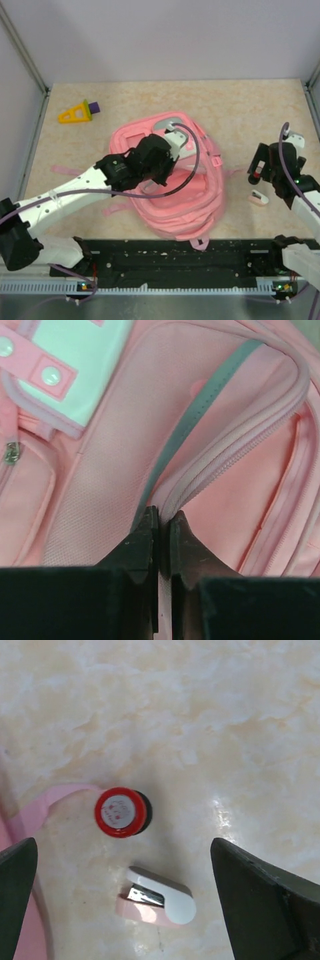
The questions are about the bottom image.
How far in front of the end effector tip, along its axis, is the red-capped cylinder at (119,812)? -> 4.0 centimetres
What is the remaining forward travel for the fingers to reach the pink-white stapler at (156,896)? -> 1.5 centimetres
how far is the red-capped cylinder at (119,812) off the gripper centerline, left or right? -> left: 0.4 centimetres
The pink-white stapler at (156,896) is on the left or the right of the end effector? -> right
